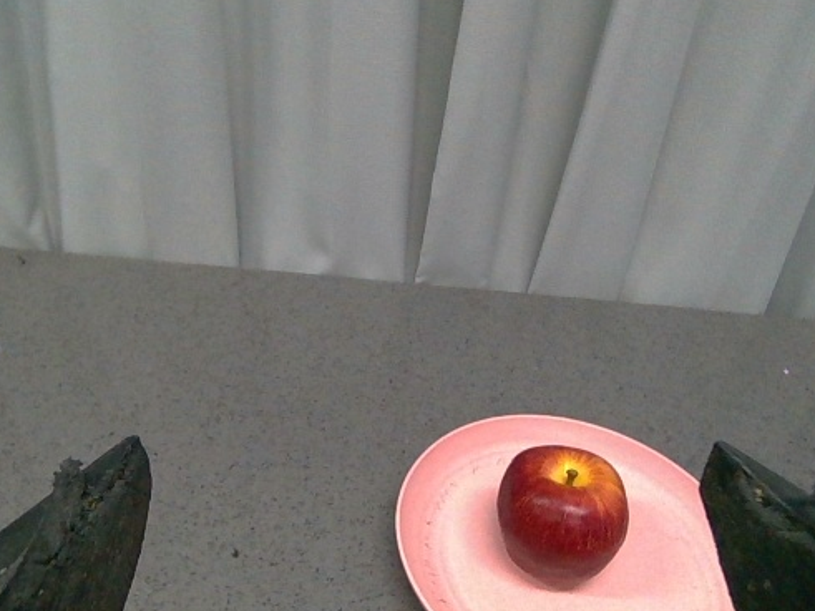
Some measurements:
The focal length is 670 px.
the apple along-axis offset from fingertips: 207 mm
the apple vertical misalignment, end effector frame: 203 mm down
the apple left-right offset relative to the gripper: 108 mm to the right
